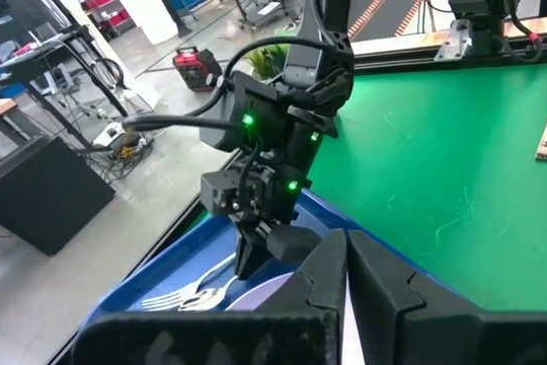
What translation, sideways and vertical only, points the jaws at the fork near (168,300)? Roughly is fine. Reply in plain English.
212 millimeters left and 242 millimeters down, then it's aligned.
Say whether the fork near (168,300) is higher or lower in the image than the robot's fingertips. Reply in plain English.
In the image, the fork near (168,300) appears lower than the robot's fingertips.
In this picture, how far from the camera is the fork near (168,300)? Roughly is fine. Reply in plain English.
Around 441 millimeters.
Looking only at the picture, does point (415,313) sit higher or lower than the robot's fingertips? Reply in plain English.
In the picture, point (415,313) appears lower than the robot's fingertips.
